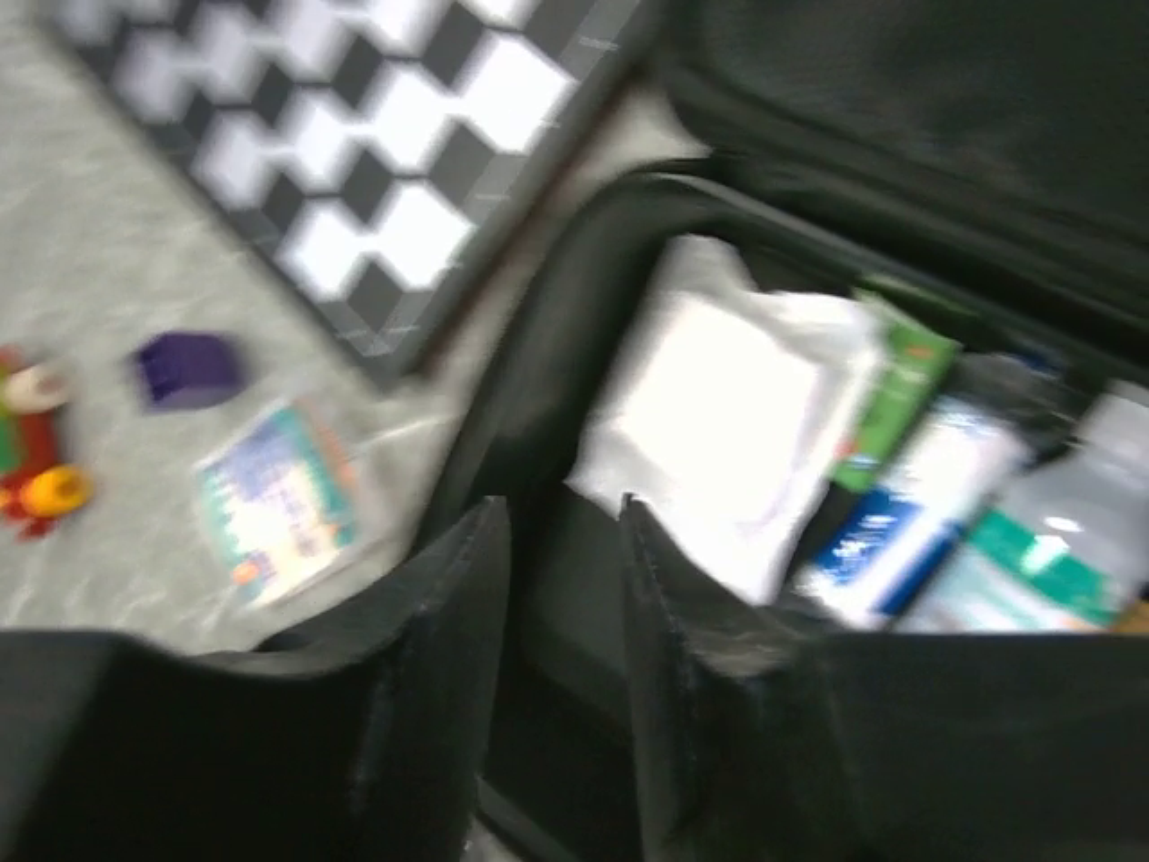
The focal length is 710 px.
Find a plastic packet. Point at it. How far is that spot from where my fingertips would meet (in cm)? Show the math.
Where the fingertips would meet: pixel (563, 514), depth: about 14.9 cm
Plastic packet: pixel (284, 494), depth: about 37.2 cm
Forward = object depth - fingertip depth = 37.2 - 14.9 = 22.3 cm
Right of the fingertips: about -15.5 cm
Down from the fingertips: about 1.7 cm
Total distance = sqrt(forward^2 + right^2 + down^2) = sqrt(22.3^2 + (-15.5)^2 + 1.7^2) = 27.2 cm
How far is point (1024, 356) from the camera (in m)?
0.21
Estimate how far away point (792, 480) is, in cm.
24.0
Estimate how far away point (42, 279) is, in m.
0.44
